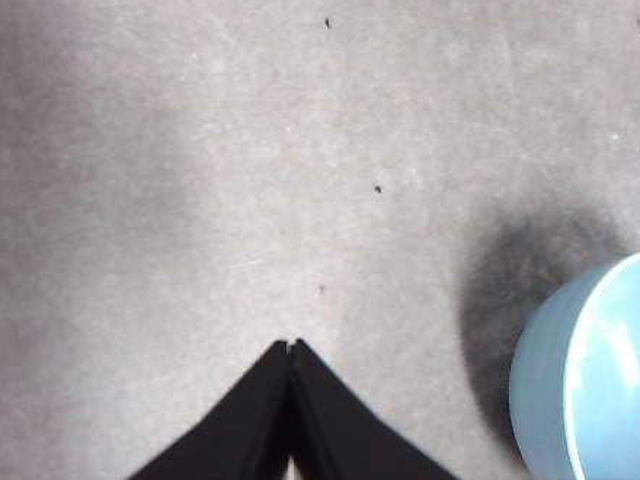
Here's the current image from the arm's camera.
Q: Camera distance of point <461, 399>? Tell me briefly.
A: About 0.279 m.
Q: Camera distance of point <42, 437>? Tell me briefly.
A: About 0.206 m.
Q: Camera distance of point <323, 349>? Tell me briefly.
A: About 0.253 m.
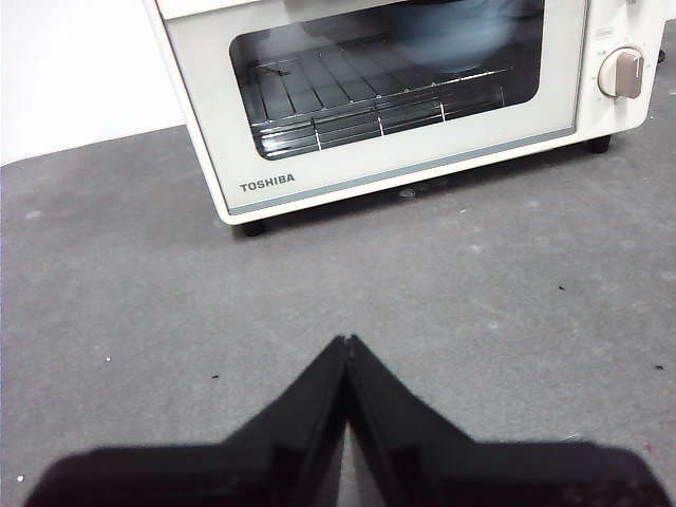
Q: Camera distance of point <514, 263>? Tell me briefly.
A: About 0.324 m.
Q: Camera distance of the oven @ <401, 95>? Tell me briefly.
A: About 0.351 m.
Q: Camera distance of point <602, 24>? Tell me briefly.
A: About 0.345 m.
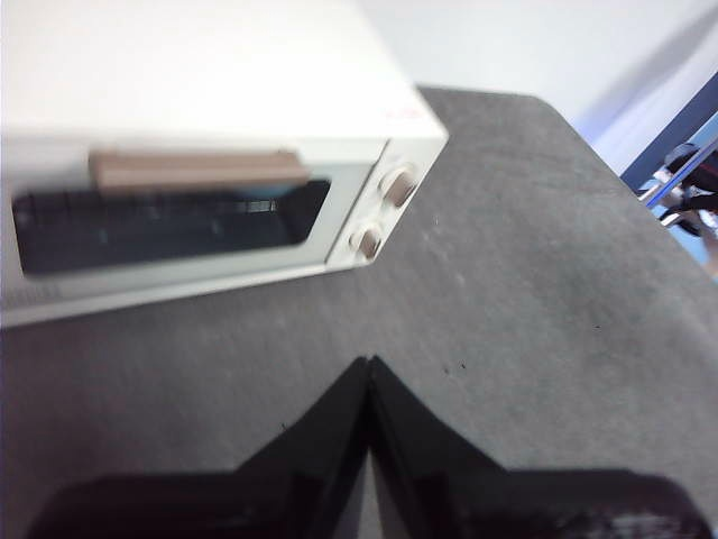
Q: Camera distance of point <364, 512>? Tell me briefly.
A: About 0.419 m.
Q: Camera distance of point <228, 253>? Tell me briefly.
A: About 0.444 m.
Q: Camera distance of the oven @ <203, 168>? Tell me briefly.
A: About 0.321 m.
